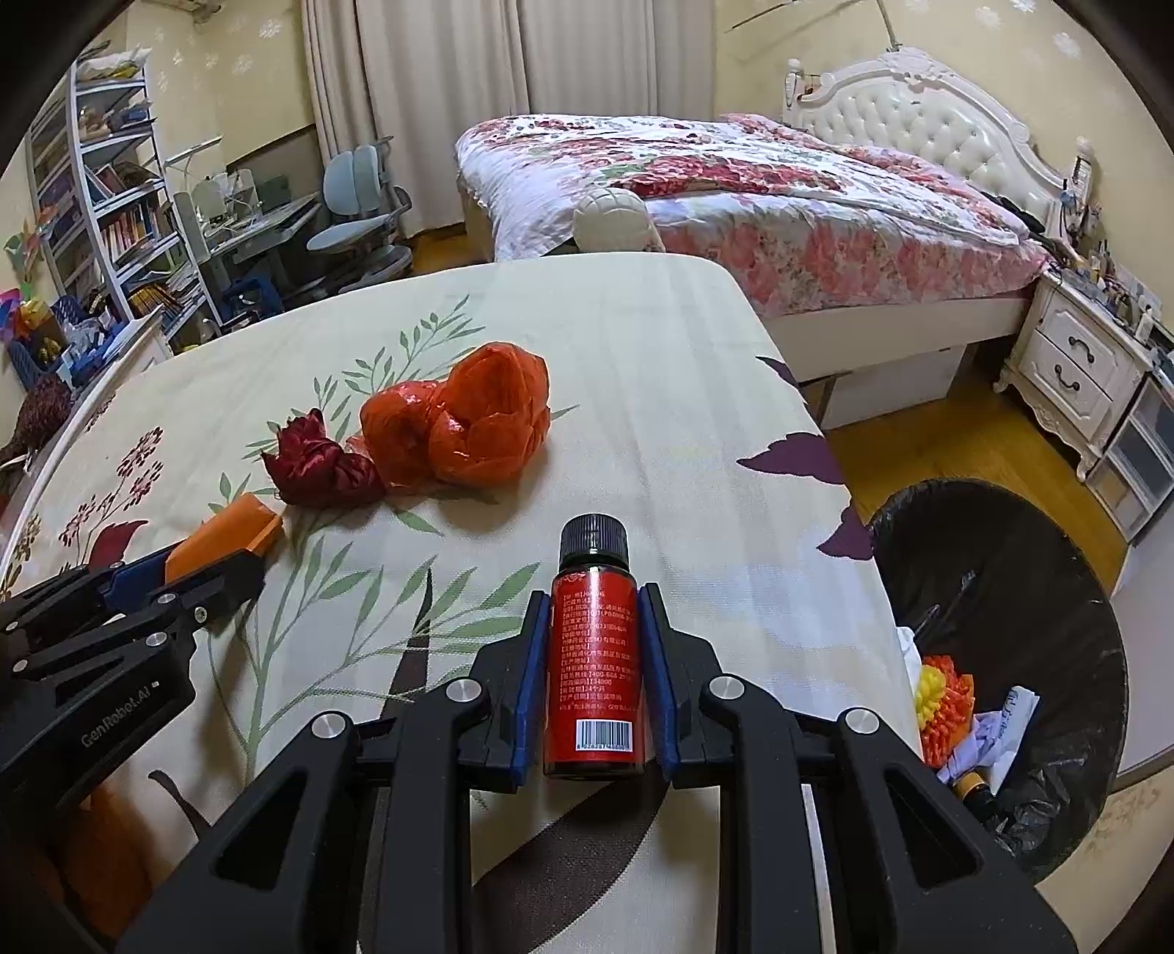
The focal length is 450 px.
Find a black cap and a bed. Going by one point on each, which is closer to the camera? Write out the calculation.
Black cap: pixel (594, 542), depth ≈ 12.0 cm
Bed: pixel (734, 184), depth ≈ 53.2 cm
Comparison: 12.0 < 53.2
Closer: black cap
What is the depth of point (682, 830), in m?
0.09
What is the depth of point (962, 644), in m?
0.24
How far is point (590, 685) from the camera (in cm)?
9.2
